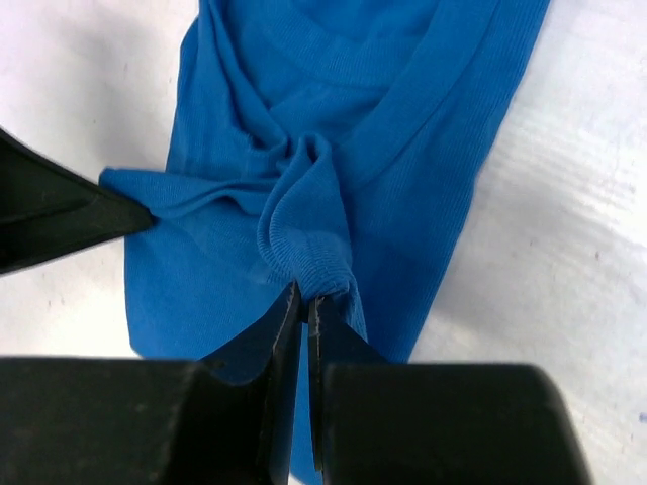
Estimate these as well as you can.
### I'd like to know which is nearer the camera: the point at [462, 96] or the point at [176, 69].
the point at [462, 96]

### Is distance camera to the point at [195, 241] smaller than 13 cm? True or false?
false

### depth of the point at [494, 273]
18.4 cm

